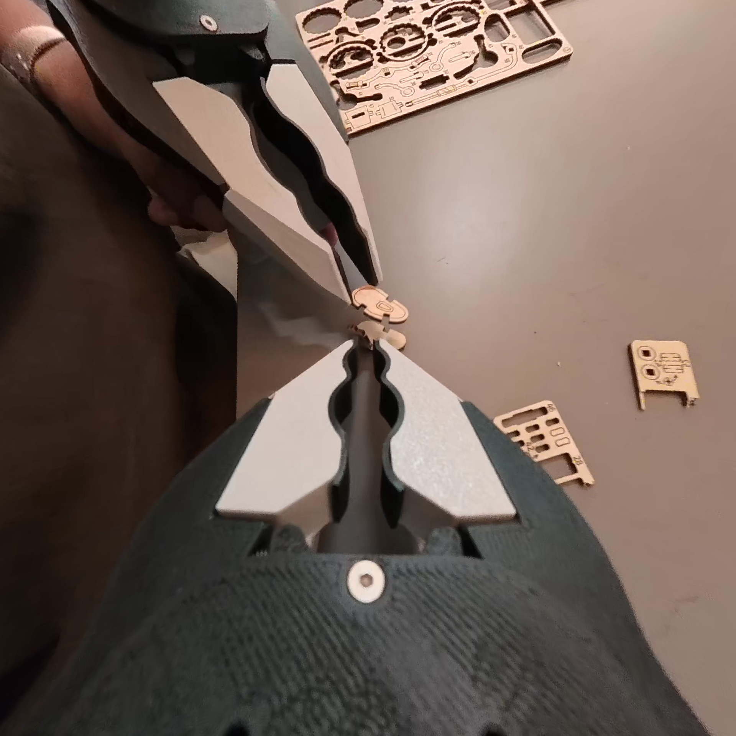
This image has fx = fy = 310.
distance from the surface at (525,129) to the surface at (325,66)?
approximately 15.9 cm
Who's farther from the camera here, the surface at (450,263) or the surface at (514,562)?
the surface at (450,263)
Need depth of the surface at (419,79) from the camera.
approximately 21.9 cm
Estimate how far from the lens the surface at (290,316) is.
approximately 17.9 cm
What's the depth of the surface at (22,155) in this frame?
approximately 15.0 cm
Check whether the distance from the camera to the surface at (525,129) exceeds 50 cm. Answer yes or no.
no
